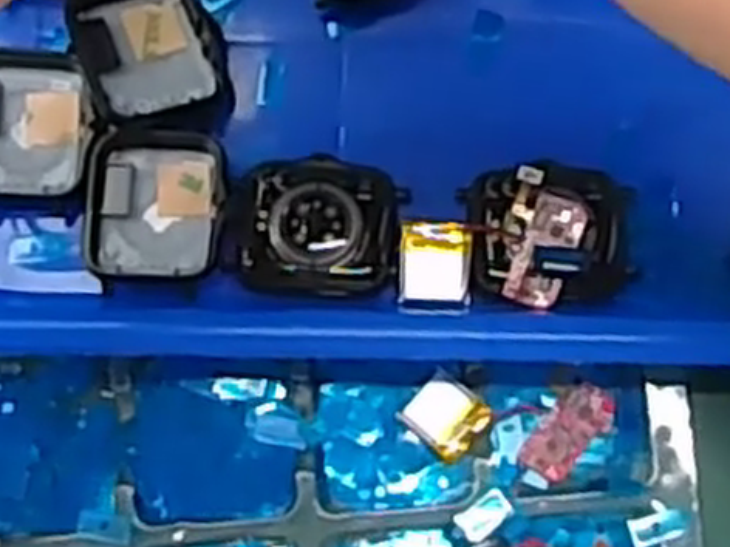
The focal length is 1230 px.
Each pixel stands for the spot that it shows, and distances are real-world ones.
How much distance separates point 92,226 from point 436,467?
0.375 feet

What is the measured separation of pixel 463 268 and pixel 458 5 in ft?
0.262

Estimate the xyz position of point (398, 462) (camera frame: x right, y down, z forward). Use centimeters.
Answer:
(0.9, 5.2, 33.9)

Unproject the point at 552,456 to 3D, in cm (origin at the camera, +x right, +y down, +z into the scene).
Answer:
(5.2, 5.1, 33.7)

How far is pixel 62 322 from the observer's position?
32.8 cm

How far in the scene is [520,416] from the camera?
34.0 centimetres

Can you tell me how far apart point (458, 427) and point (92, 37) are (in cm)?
14.6

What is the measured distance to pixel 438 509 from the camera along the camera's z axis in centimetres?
33.5

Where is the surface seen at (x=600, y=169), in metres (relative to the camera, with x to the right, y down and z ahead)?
(0.065, -0.029, 0.342)

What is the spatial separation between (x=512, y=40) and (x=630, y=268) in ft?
0.245

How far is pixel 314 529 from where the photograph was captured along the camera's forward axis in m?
0.332

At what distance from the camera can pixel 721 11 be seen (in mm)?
187

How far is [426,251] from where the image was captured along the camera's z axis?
329 millimetres

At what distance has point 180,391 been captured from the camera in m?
0.342

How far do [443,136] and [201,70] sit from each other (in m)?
0.070

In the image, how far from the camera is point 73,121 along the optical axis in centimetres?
34.6

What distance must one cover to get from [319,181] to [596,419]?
0.100 m

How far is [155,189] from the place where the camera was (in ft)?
1.124
